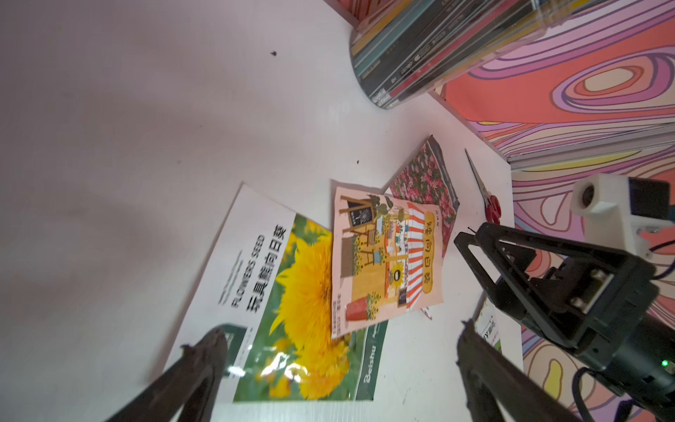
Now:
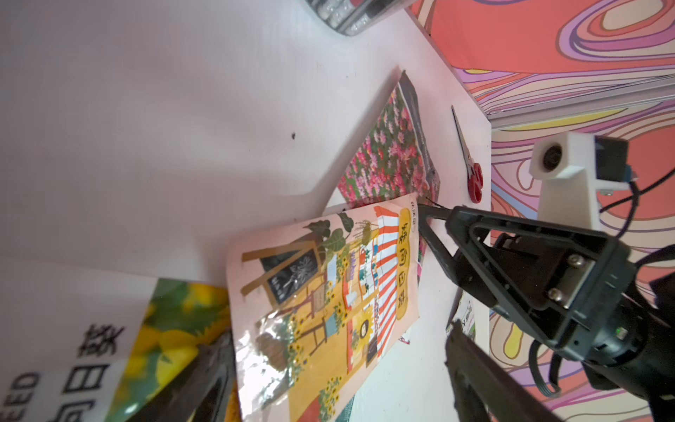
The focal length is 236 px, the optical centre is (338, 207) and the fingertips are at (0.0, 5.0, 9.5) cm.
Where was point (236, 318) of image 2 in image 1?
[335, 221]
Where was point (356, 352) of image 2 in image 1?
[391, 287]
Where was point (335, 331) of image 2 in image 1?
[379, 262]
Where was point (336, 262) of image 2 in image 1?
[382, 221]
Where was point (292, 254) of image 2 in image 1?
[361, 205]
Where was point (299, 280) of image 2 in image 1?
[362, 219]
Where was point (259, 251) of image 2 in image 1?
[347, 197]
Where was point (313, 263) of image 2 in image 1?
[370, 214]
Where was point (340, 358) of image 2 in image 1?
[381, 283]
